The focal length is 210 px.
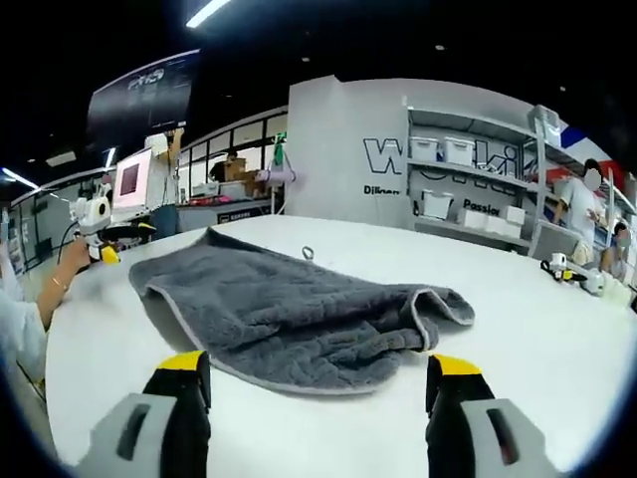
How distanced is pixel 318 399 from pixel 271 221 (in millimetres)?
940

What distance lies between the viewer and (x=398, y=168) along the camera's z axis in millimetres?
2264

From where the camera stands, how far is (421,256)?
538 mm

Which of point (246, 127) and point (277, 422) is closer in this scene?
point (277, 422)

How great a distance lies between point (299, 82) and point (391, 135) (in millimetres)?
1694

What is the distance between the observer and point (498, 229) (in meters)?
1.45

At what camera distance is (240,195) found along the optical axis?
2549mm

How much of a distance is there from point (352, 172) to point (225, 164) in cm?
175.7

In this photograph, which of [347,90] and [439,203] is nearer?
[439,203]

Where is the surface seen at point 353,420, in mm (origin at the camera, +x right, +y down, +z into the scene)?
(28, 134, 130)

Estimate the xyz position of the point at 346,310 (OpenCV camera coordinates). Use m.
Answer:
(0.032, 0.062, 0.233)

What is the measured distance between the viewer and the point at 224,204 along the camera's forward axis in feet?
7.17

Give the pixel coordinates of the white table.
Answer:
(556, 329)

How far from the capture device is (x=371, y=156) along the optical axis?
236.6cm

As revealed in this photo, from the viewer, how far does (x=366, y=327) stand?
231 millimetres

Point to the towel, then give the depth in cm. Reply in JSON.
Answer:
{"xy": [289, 314], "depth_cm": 22.2}

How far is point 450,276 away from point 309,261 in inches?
12.85

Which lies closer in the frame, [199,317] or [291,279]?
[199,317]

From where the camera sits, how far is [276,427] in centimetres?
12.2
